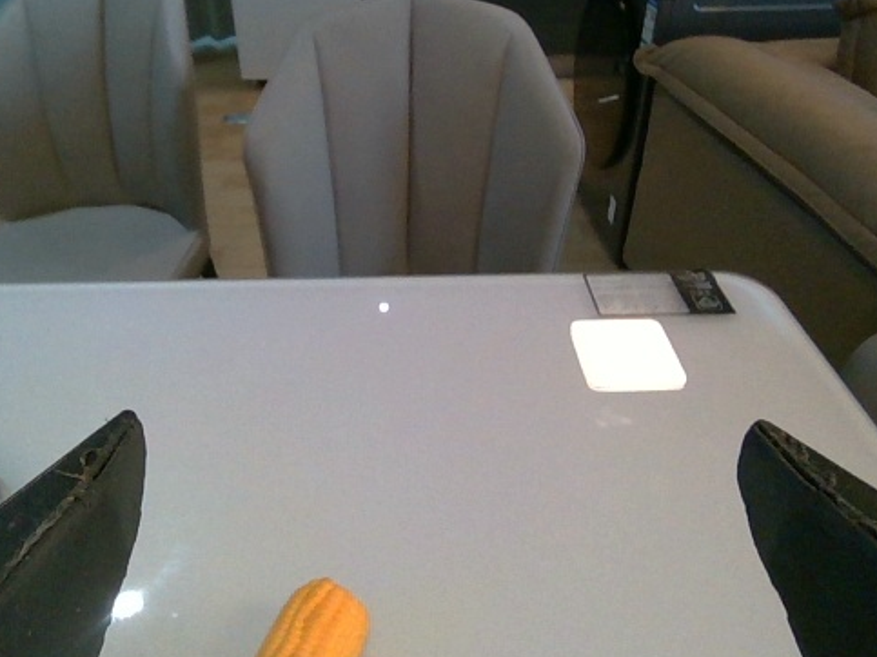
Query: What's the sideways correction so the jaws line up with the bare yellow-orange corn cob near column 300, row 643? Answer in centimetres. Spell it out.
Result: five centimetres left
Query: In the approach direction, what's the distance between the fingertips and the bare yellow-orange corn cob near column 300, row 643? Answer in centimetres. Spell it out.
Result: fifteen centimetres
